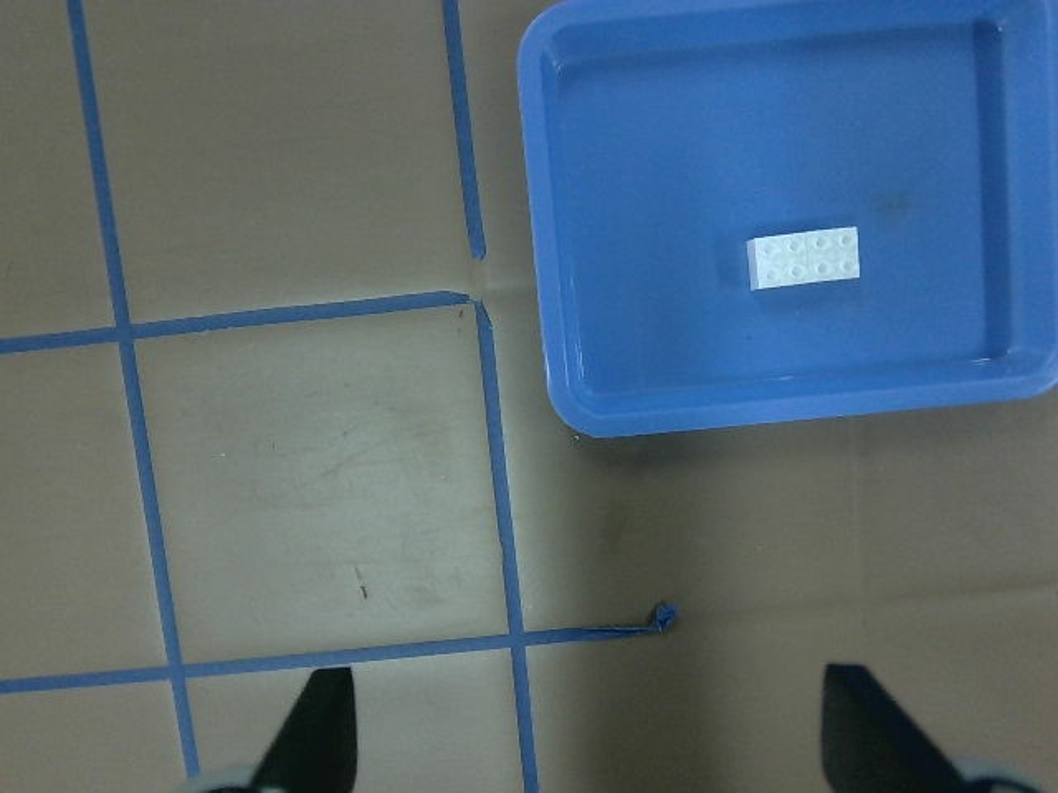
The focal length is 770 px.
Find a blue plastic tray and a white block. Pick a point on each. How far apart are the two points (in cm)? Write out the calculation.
Blue plastic tray: at (696, 128), depth ≈ 49.6 cm
White block: at (805, 256), depth ≈ 48.6 cm
Gap across the image ≈ 10.8 cm
Depth gap = 49.6 − 48.6 = 1.0 cm
Straight-line distance = √(gap across the image² + depth gap²) = √(10.8² + 1.0²) = 10.8 cm
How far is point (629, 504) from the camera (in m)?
0.524
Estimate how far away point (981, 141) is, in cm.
49.5
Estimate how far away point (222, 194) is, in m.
0.503
